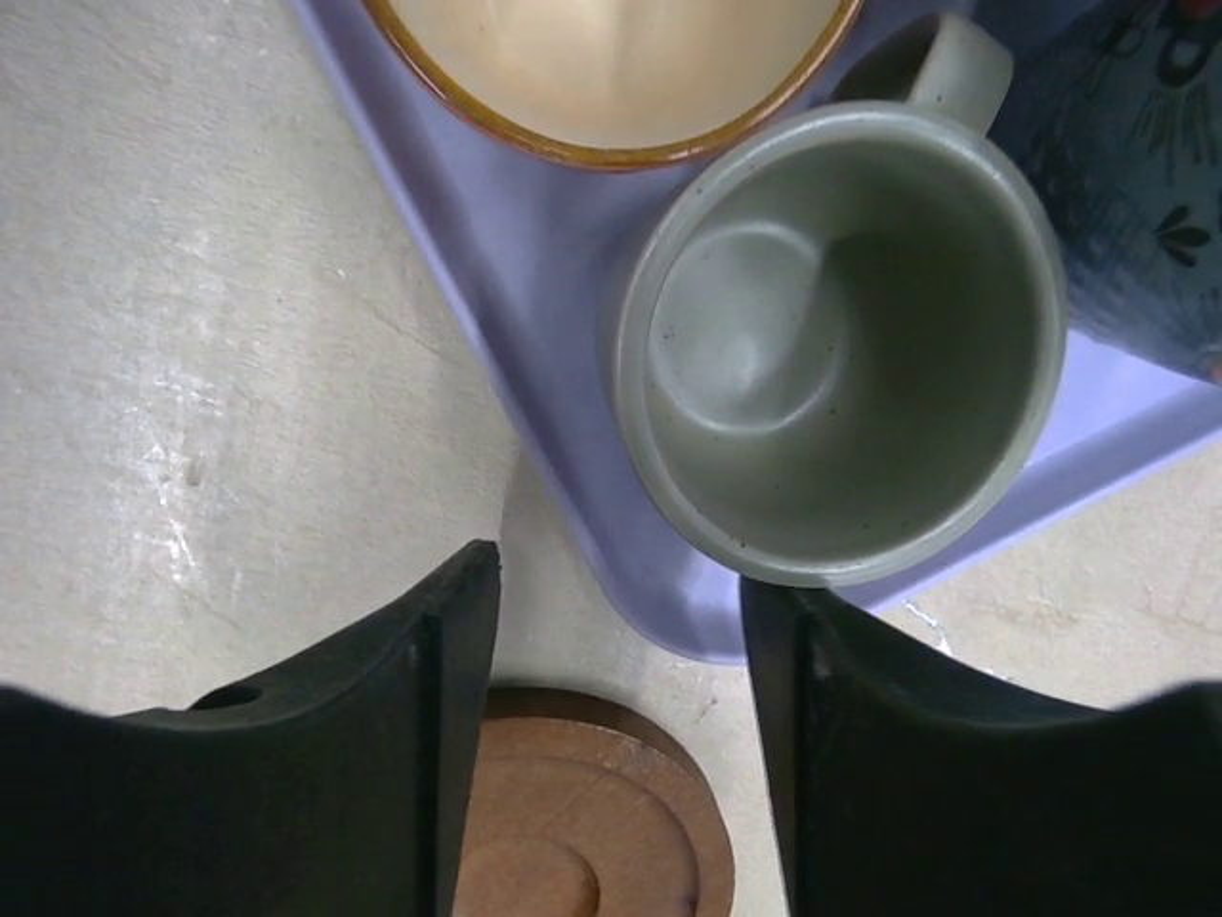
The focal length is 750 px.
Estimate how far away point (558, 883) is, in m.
0.18
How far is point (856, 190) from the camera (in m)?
0.11
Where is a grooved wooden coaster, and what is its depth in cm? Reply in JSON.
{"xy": [594, 824], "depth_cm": 17.6}
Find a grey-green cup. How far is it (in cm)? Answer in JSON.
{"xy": [841, 365], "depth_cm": 14.3}
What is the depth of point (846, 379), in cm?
14.2
